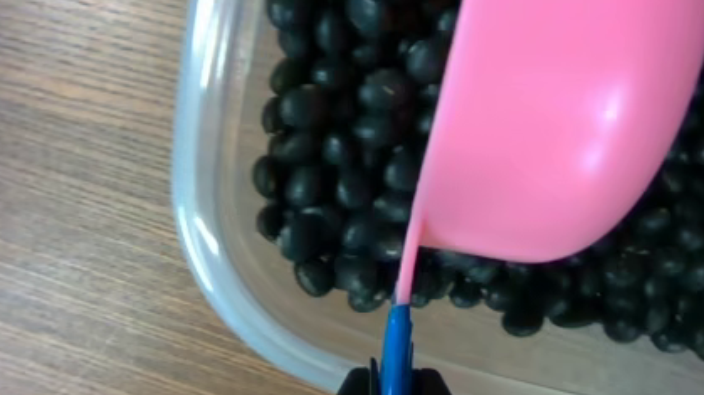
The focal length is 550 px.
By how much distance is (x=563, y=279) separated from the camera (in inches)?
5.20

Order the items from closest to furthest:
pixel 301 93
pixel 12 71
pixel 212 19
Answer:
pixel 212 19, pixel 301 93, pixel 12 71

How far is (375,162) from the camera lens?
122 mm

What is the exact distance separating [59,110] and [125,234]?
45mm

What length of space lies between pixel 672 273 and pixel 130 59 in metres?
0.166

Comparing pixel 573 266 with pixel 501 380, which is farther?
pixel 501 380

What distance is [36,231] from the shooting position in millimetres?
195

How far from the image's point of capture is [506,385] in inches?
7.33

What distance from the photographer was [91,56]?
175mm

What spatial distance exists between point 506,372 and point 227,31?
14.7 cm

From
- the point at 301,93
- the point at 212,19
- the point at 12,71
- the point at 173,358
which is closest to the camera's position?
the point at 212,19

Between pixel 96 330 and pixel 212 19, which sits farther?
pixel 96 330

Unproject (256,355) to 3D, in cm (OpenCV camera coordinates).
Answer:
(-3.4, 5.6, 19.7)

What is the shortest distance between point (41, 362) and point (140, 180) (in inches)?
3.35

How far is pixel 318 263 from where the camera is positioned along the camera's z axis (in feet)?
0.419

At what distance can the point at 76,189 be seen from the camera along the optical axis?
0.189m

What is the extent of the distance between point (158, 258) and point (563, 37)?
0.153 meters

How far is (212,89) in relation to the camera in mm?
98

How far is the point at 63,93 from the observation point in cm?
18.0

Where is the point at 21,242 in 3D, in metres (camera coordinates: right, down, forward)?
(-0.114, 0.016, 0.198)

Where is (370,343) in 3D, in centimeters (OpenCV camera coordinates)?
(0.7, 5.0, 18.6)

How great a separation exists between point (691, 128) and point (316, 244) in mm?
96

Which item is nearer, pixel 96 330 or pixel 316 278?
pixel 316 278
